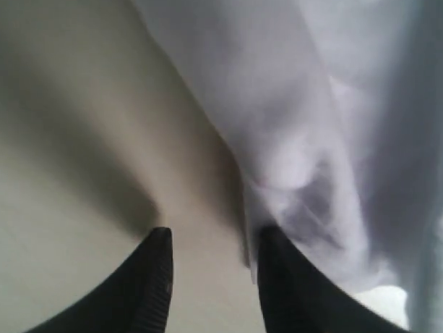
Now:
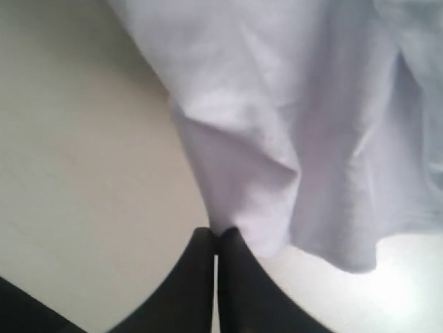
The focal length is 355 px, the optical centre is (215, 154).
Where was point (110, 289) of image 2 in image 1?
out of view
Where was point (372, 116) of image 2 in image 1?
out of view
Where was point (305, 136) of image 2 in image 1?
[362, 186]
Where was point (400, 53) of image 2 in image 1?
out of view
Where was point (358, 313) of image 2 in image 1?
out of view
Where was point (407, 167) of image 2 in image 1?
out of view
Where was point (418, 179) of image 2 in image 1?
out of view
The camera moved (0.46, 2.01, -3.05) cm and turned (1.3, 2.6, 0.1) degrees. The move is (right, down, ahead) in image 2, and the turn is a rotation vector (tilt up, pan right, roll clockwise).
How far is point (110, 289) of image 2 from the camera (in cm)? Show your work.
In image 1: out of view, so can't triangulate
Depth: about 18.9 cm
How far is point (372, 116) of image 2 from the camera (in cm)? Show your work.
In image 1: out of view, so can't triangulate
Depth: about 13.7 cm
